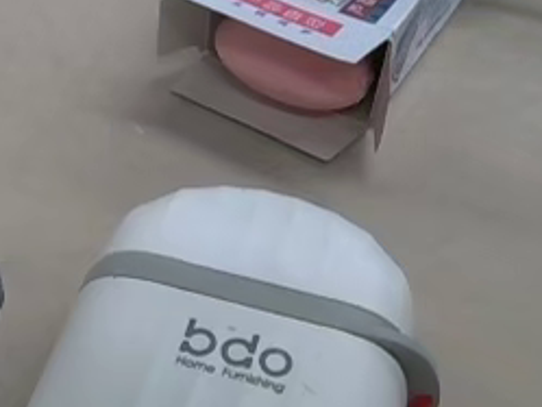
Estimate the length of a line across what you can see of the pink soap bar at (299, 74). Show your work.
Real span ≈ 4.4 cm
Endpoints: (216, 50), (367, 94)
Apparent span = √((367 − 216)² + (94 − 50)²) = 157 px
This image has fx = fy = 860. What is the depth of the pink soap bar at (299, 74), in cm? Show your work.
Depth = focal length × real span ÷ apparent span = 860 × 4.4 ÷ 157 = 24.1 cm
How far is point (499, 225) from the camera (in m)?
0.231
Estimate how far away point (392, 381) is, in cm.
15.0
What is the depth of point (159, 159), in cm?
23.3
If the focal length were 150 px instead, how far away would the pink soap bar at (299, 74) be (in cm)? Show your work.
Depth = focal length × real span ÷ apparent span = 150 × 4.4 ÷ 157 = 4.2 cm
